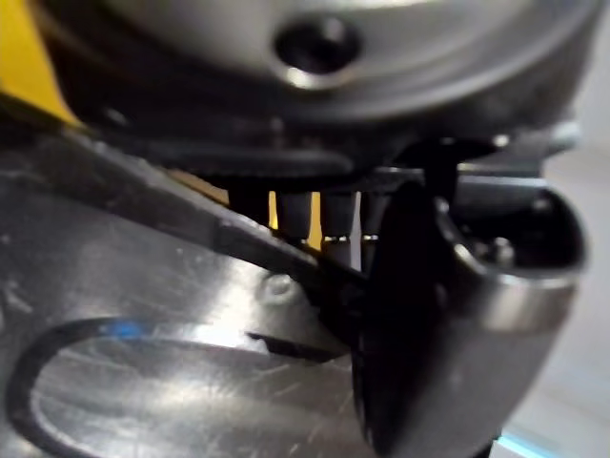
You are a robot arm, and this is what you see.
Input: closest to cam between the spot at pixel (419,34) and the spot at pixel (100,259)? Tell me briefly.
Output: It's the spot at pixel (419,34).
Input: Checking: how far is the spot at pixel (45,181) from my camera right now? Tell me briefly.
Output: Close to 7 cm.
Input: What's the distance to the spot at pixel (22,414) from the camera position? Tell me briefly.
Output: The camera is 8 cm from the spot at pixel (22,414).
Input: I'd like to know the distance between the spot at pixel (45,181) and the spot at pixel (90,244). Tell me briefly.
Output: It's about 2 cm.
Input: Can you tell how far the spot at pixel (90,244) is from the camera? Tell me briefly.
Output: About 7 cm.
